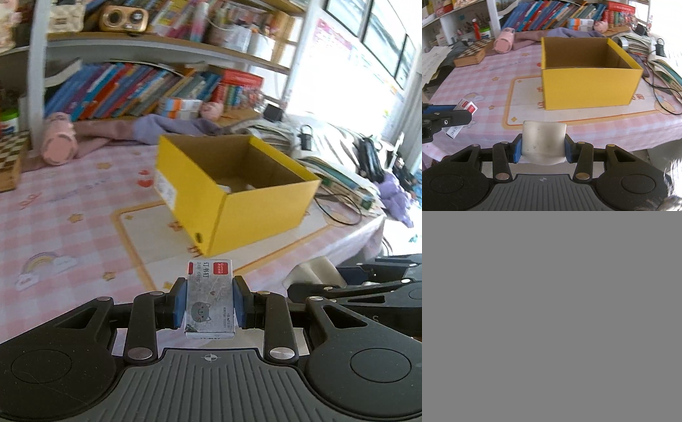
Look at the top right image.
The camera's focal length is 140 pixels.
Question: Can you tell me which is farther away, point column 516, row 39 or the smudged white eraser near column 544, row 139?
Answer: Point column 516, row 39

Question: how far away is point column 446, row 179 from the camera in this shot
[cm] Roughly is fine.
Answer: 4 centimeters

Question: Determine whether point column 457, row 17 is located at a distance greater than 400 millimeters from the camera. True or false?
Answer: True

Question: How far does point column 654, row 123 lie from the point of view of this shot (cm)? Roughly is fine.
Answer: 30 centimeters

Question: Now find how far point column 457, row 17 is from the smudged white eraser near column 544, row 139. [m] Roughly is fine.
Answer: 1.19 meters

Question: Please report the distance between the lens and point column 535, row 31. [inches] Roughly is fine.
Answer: 25 inches

